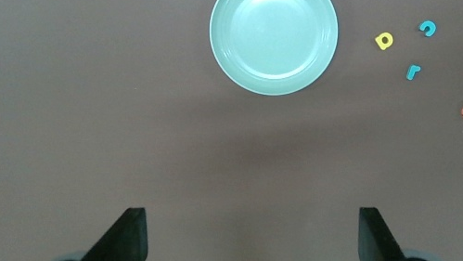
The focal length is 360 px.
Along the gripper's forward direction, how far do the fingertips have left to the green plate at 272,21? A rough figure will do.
I'd say 16 in.
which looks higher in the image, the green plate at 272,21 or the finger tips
In the image, the green plate at 272,21 appears higher than the finger tips.
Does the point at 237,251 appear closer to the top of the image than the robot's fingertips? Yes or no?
No.
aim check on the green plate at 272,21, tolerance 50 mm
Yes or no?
No.
